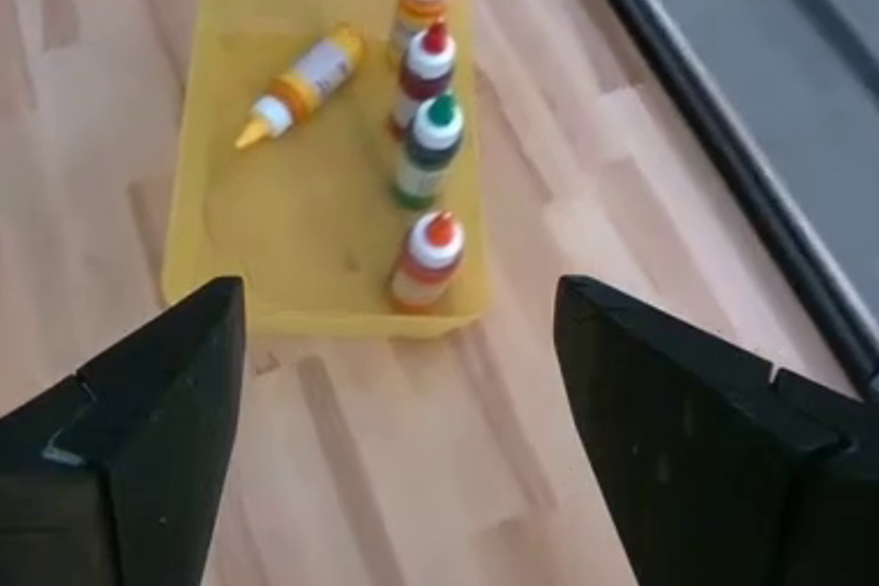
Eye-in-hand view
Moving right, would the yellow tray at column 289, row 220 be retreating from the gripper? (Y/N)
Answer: N
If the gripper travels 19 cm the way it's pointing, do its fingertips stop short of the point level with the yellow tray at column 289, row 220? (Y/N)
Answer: Y
